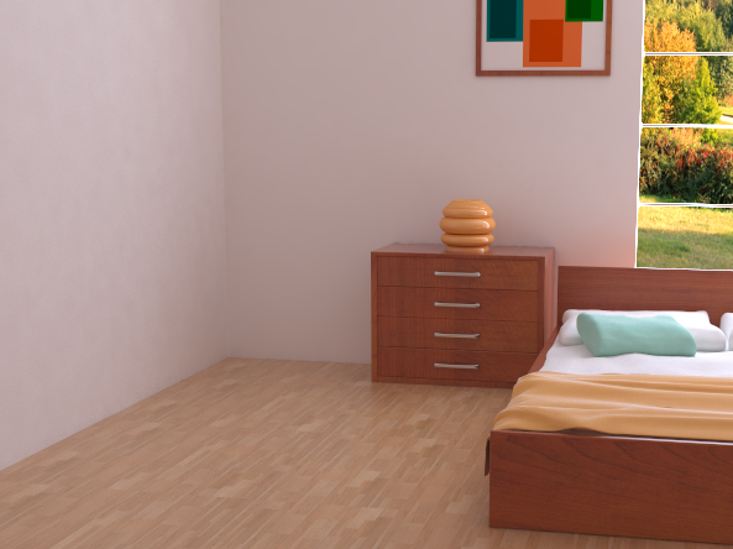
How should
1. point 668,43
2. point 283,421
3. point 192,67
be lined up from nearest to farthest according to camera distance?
point 283,421 → point 192,67 → point 668,43

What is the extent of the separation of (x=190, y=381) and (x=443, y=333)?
1216mm

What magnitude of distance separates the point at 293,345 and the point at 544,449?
271cm

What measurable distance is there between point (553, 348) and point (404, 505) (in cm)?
124

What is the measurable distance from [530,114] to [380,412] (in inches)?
65.3

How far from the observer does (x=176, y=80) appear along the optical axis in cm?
515

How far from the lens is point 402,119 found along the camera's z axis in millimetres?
5417

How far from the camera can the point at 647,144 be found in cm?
708

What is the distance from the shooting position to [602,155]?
5.17m

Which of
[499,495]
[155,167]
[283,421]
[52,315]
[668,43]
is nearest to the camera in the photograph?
[499,495]

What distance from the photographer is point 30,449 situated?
4066 mm

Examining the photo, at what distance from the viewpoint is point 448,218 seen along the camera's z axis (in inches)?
201

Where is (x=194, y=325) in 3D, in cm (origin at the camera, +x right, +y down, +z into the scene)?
(-83, 25, 540)

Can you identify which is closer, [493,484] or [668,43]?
[493,484]

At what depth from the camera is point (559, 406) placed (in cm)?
338

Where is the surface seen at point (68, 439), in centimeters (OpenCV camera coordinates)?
(-113, 63, 427)

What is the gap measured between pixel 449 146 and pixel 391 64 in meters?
0.49

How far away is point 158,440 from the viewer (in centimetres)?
424

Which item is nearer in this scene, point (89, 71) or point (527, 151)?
point (89, 71)

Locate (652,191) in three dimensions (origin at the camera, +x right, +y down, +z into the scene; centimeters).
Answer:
(188, -55, 711)

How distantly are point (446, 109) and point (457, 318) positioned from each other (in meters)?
1.05

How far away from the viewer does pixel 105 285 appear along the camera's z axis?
456 cm

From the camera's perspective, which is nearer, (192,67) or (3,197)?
(3,197)
